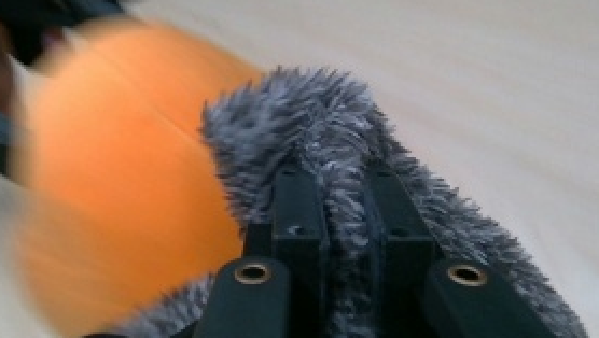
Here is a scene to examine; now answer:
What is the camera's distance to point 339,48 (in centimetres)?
37.3

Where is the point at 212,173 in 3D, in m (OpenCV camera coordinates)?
(-0.023, 0.001, 0.121)

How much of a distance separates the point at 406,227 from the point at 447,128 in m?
0.215

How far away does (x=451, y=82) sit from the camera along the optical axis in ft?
1.019

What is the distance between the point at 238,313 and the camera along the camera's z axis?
6.2 centimetres

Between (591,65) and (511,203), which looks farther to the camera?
(591,65)

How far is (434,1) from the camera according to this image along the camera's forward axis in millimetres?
399

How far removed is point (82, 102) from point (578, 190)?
0.221 meters

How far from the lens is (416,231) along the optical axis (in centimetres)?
7.7

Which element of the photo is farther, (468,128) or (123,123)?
(468,128)

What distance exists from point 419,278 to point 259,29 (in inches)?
15.04

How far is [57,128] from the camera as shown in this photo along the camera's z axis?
0.121m

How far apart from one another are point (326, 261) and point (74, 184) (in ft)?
0.254

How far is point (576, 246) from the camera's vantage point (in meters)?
0.207

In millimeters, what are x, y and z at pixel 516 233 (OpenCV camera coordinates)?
(99, 30, 218)

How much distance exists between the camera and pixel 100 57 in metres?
0.131

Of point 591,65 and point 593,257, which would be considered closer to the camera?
point 593,257

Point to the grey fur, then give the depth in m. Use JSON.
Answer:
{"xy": [315, 121], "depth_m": 0.125}
